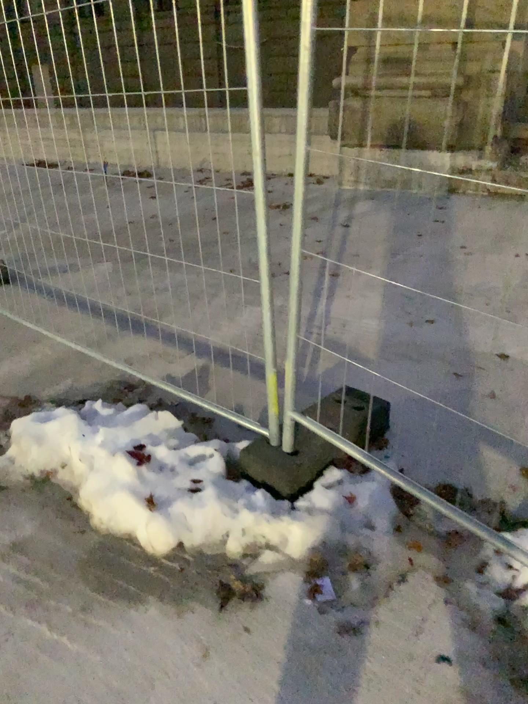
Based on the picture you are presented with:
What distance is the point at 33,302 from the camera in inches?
131

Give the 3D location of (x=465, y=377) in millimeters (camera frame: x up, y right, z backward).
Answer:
(-160, 995, -2863)

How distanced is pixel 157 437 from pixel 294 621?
93cm

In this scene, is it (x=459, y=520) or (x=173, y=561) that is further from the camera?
(x=173, y=561)

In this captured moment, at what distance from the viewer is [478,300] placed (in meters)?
3.69

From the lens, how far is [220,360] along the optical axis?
308cm

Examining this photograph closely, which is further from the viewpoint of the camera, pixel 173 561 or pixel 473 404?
pixel 473 404

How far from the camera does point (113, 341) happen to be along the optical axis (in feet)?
9.63

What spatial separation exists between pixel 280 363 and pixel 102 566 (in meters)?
0.87

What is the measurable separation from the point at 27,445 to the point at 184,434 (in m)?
0.65

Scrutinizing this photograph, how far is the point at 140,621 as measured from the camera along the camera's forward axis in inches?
64.7

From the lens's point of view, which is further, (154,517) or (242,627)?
(154,517)

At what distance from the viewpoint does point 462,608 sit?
164 centimetres

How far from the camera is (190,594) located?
5.67 ft

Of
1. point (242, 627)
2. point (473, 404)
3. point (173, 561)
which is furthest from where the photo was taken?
point (473, 404)

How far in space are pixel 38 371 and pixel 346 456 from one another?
1796 mm

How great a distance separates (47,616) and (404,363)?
2027mm

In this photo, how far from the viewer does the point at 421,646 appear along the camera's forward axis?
5.04 ft

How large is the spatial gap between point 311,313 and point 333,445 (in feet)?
5.78

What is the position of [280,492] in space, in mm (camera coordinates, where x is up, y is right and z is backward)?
(-525, 63, -2062)

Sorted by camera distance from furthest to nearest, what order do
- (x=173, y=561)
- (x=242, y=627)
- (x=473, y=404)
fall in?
(x=473, y=404) > (x=173, y=561) > (x=242, y=627)

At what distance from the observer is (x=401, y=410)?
2611mm

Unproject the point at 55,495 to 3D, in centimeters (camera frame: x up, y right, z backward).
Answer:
(-57, -78, -219)
